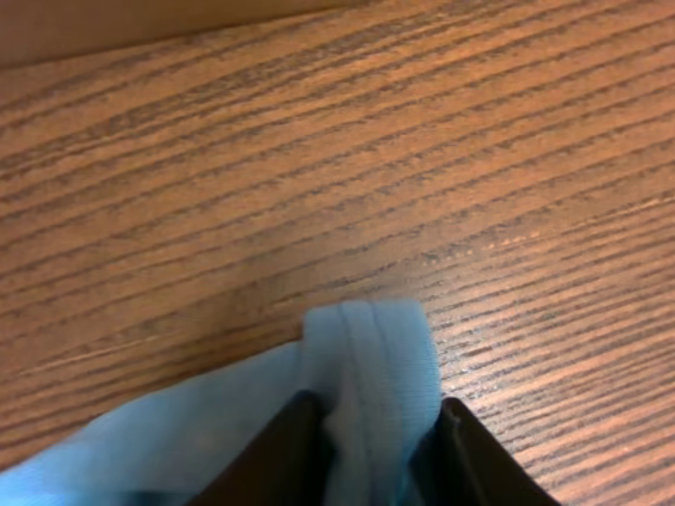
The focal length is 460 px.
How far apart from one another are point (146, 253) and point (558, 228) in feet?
0.341

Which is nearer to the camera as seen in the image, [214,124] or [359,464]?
[359,464]

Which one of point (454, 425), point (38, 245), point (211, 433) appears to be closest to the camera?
point (454, 425)

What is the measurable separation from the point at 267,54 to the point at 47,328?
0.091 metres

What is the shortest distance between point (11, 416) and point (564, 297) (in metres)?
0.129

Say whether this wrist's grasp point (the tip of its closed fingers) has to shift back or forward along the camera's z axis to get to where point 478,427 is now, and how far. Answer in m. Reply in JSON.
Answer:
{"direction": "back", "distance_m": 0.020}

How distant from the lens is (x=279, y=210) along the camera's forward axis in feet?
0.389

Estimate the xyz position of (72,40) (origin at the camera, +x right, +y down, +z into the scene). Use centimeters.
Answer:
(-7.0, -5.6, 12.7)

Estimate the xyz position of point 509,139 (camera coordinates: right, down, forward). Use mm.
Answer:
(48, -31, 122)

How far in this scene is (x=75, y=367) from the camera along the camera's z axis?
0.356 ft

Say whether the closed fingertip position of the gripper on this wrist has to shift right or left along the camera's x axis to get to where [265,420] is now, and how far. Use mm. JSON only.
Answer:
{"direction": "left", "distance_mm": 23}

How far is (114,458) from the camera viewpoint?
9.8 centimetres

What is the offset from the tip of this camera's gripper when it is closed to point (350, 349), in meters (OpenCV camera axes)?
(-0.005, -0.013, 0.003)

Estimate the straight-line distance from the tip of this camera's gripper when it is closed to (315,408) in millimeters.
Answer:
14

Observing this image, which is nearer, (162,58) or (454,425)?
(454,425)

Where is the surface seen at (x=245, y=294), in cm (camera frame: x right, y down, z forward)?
(-2.2, 1.0, 11.2)

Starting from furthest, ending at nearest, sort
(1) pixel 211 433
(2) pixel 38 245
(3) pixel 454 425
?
(2) pixel 38 245, (1) pixel 211 433, (3) pixel 454 425

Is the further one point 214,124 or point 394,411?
point 214,124

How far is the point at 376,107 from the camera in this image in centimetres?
12.7

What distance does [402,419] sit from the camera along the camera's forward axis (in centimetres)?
8.6

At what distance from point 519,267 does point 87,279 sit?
10.5 cm

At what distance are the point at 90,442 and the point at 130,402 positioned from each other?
1.0 centimetres

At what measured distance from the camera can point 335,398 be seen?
0.301 ft

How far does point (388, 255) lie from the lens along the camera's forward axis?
0.113 metres

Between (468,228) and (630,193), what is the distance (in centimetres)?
4.6

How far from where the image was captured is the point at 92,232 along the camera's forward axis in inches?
4.68

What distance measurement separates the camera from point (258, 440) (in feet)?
0.240
